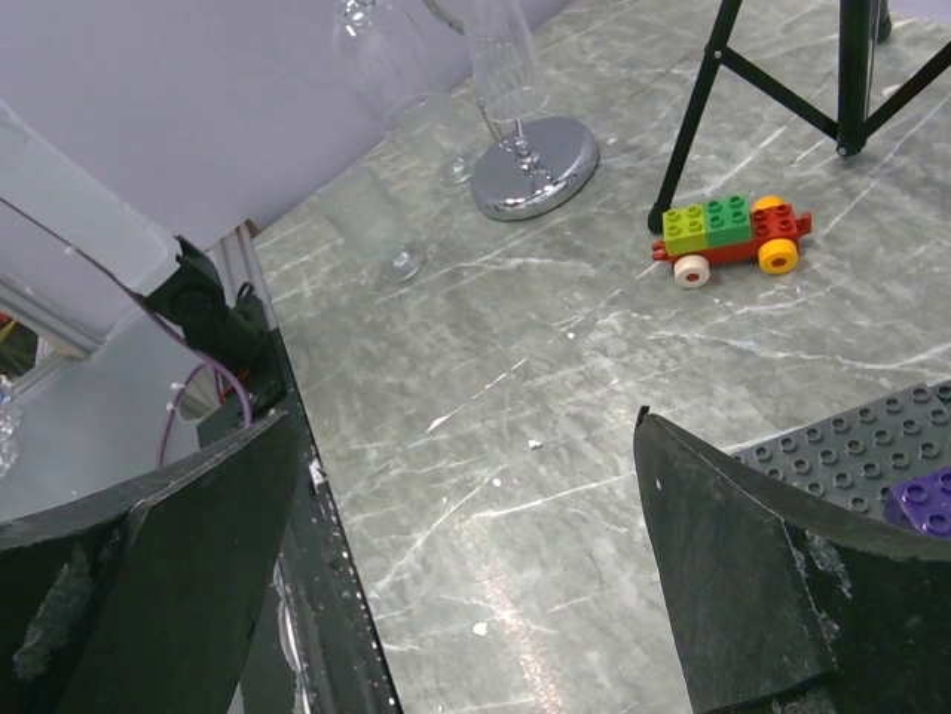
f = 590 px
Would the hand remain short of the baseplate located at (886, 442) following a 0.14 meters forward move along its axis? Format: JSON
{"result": false}
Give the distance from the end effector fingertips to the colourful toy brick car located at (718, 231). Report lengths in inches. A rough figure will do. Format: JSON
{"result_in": 14}
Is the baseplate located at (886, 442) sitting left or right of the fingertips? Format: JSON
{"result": "right"}
